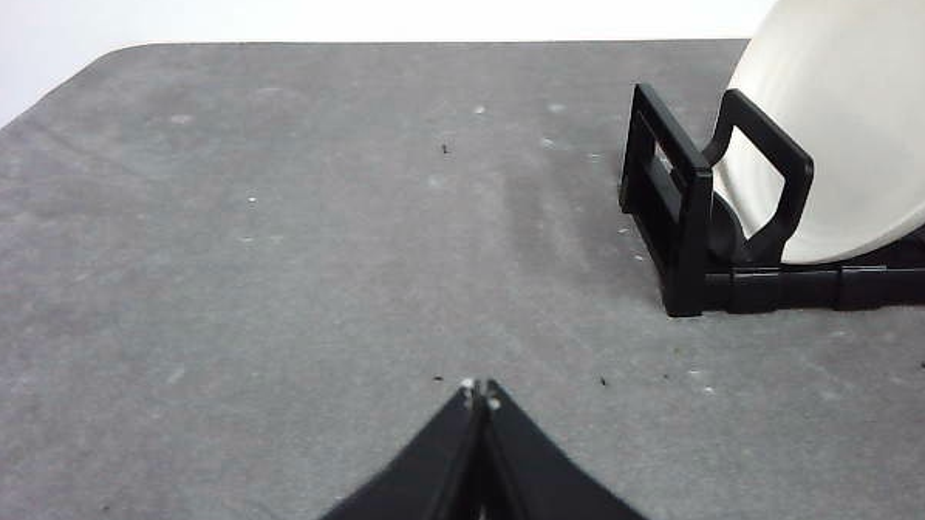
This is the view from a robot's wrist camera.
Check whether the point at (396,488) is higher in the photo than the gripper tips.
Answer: No.
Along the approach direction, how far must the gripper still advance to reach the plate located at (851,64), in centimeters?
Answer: 29.0 centimeters.
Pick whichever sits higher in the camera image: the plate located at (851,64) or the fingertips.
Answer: The plate located at (851,64).
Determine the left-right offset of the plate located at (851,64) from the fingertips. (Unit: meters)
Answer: 0.199 meters to the right.
